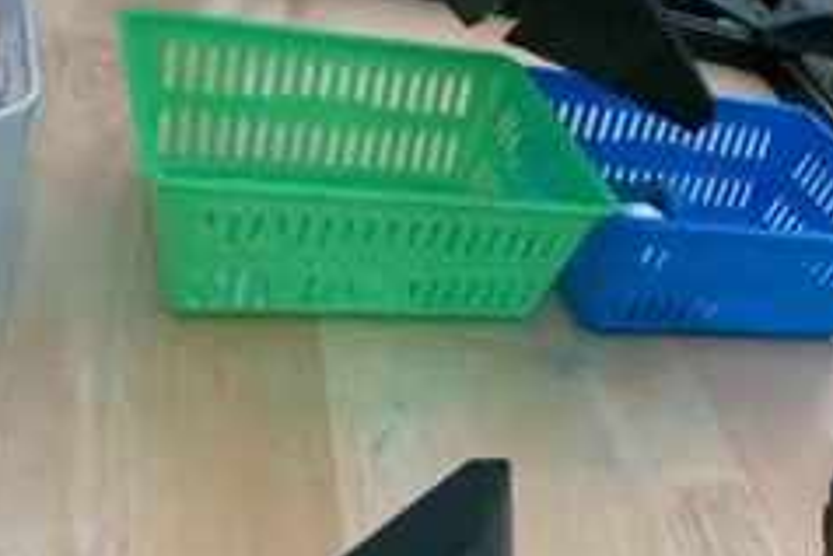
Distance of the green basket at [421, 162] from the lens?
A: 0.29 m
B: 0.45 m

B

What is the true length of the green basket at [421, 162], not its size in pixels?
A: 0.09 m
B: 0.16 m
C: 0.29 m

B

